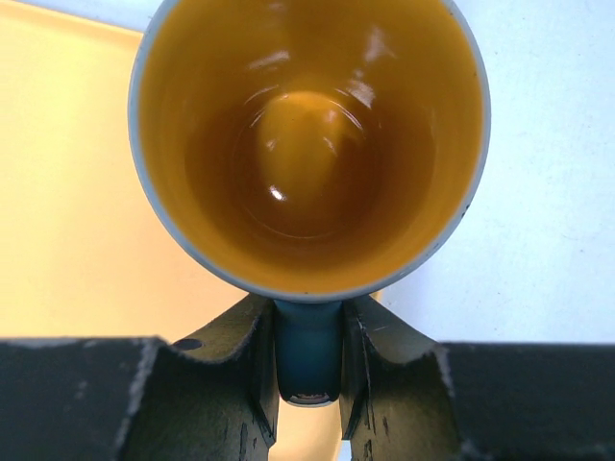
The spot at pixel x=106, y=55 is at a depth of 8.1 in.
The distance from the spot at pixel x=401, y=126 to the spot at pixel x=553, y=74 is 5.5 in.
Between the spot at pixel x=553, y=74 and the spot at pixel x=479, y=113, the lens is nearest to the spot at pixel x=479, y=113.
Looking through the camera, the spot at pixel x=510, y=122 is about 8.0 in away.
